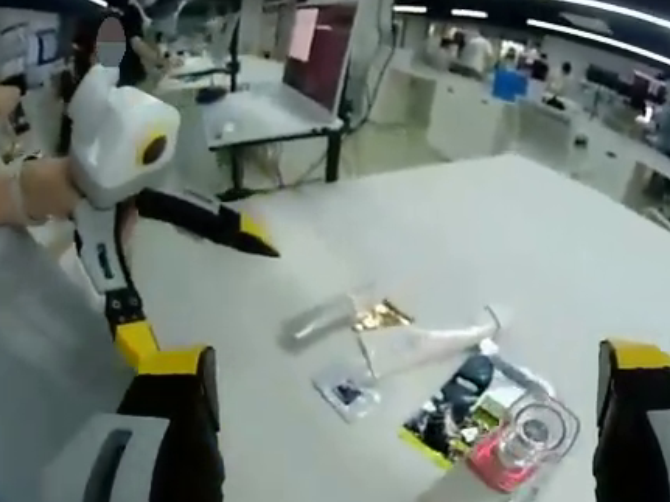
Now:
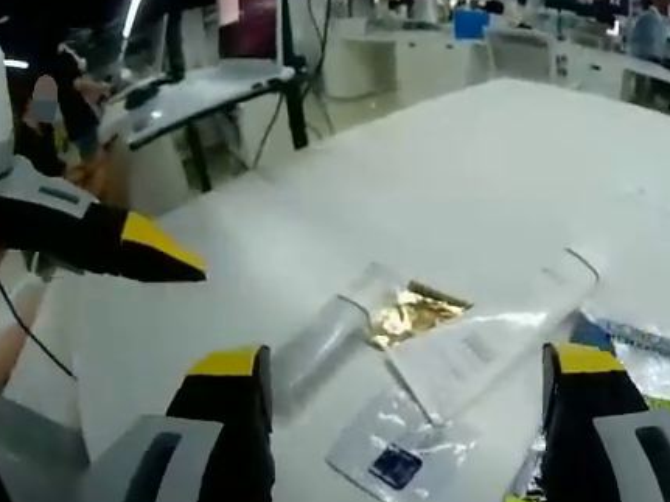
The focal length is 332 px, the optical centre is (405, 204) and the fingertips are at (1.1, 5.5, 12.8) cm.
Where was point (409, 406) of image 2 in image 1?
[363, 363]
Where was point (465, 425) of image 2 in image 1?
[392, 382]
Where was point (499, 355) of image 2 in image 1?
[422, 350]
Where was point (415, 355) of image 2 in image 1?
[375, 338]
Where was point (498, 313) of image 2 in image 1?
[428, 329]
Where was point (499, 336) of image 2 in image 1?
[424, 341]
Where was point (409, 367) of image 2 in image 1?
[369, 343]
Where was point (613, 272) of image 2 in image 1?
[517, 327]
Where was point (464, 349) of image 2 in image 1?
[403, 342]
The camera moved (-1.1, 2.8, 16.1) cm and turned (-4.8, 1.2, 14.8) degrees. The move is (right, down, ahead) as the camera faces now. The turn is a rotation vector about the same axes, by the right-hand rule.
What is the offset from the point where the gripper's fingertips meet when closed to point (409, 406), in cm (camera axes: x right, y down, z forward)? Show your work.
Same point in image 1: (363, 363)
Lens distortion: large, but it has little effect on this depth
Corrected for the turn = (363, 363) rotated by (4.8, -1.2, -14.8) degrees = (395, 337)
Shift in y = 337 - 406 = -69 px
Pixels from centre = 337 - 204 = 133 px
Depth = (focal length × move down - pixels from centre × move ahead) / shift = (332 × 2.8 - 133 × 16.1) / (-69) = (929.6 - 2141.3) / (-69) = -1211.7 / (-69) = 17.6 cm
Right of the camera ≈ 0.2 cm
Down from the camera ≈ 12.5 cm
From the fingertips = (right, down, depth) - fingertips = (0.2, 12.5, 17.6) - (1.1, 5.5, 12.8) = (-0.9, 7.0, 4.8) cm
Between the fingers? no
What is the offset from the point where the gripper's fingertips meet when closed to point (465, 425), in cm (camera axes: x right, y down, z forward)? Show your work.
Same point in image 1: (392, 382)
Lens distortion: too large to triangulate
Depth ≈ 15.5 cm
Right of the camera ≈ 3.4 cm
Down from the camera ≈ 12.5 cm
From the fingertips = (right, down, depth) - fingertips = (3.4, 12.5, 15.5) - (1.1, 5.5, 12.8) = (2.3, 7.0, 2.7) cm
Between the fingers? no
